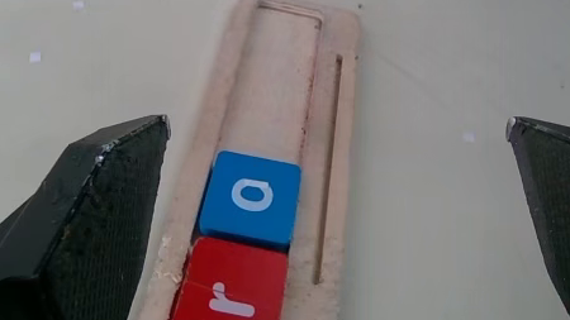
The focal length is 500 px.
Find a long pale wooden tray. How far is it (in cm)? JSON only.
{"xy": [274, 81], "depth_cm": 20.9}
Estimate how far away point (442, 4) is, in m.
0.27
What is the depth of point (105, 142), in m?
0.08
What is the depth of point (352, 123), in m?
0.20
